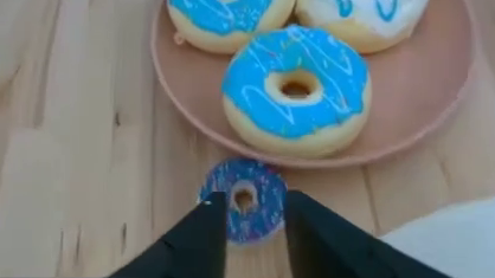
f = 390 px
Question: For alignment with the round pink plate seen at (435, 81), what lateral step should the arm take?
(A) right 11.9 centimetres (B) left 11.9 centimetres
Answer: A

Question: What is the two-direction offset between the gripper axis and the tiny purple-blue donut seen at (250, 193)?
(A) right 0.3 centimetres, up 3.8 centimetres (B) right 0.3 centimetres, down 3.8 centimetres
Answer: B

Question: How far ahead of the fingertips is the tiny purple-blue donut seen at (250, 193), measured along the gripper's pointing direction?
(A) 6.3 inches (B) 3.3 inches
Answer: B

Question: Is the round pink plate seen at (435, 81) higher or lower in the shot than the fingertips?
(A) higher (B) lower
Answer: A

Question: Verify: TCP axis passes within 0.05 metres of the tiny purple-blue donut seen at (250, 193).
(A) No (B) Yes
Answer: B

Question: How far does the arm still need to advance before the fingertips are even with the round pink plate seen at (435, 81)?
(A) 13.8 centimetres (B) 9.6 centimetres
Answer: A

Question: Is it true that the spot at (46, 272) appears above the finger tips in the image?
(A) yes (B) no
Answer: B

